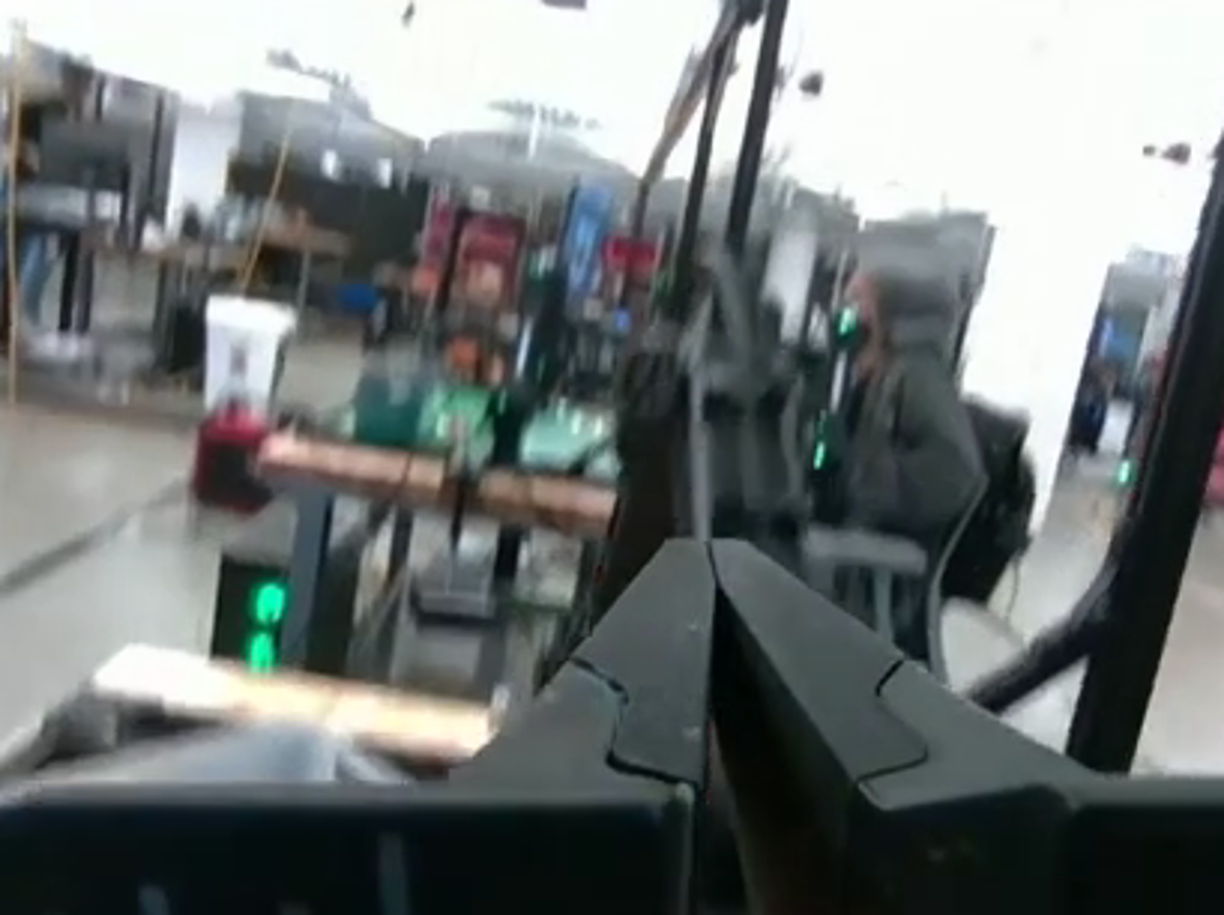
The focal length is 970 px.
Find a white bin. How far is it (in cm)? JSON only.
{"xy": [246, 324], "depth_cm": 445.7}
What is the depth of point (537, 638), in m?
2.584
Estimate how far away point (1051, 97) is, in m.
3.908
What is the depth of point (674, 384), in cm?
43.4
